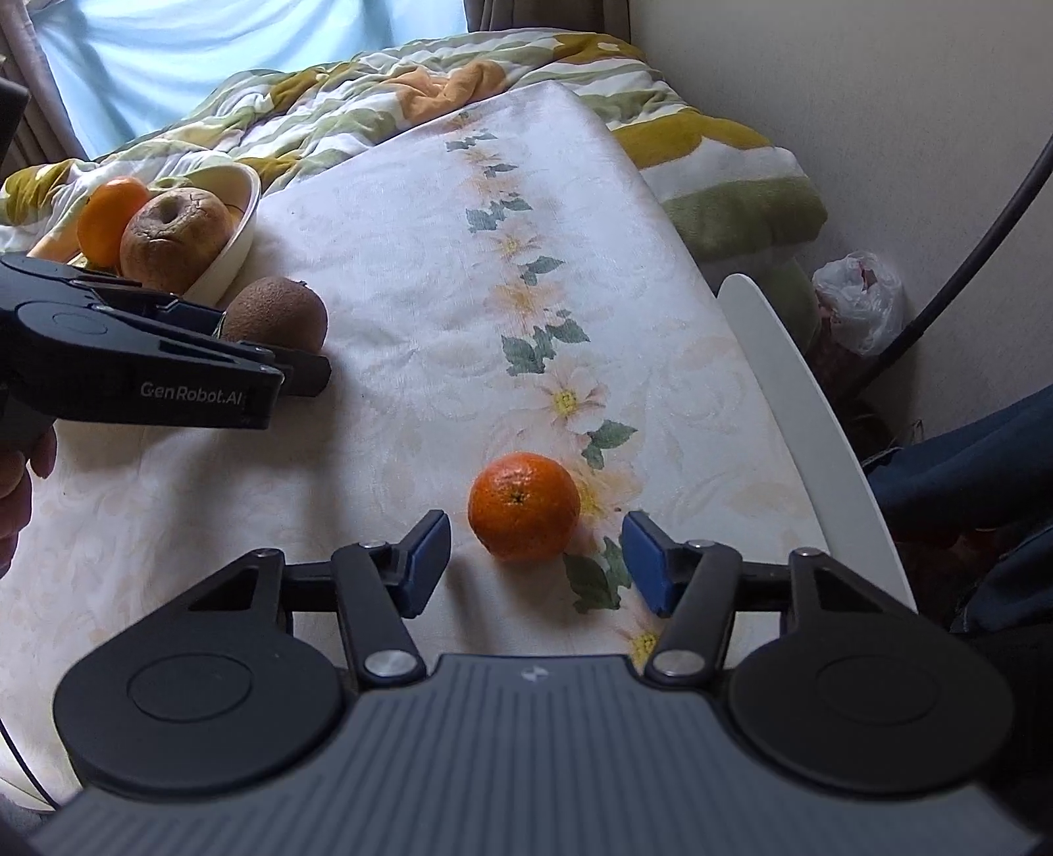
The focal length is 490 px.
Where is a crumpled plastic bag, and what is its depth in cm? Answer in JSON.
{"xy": [855, 296], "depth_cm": 55.0}
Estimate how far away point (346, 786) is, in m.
0.04
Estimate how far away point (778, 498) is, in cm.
15.3
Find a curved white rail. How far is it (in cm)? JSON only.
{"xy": [809, 421], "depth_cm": 14.8}
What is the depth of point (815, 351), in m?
0.60
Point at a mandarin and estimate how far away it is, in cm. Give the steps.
Pixel: (522, 507)
Edges: (468, 507), (580, 507)
Size in pixels = 580 - 468 = 112 px
Actual size ~ 3.5 cm
Distance from the camera = focal length * actual size / size in pixels = 490 * 3.5 / 112 = 15.3 cm
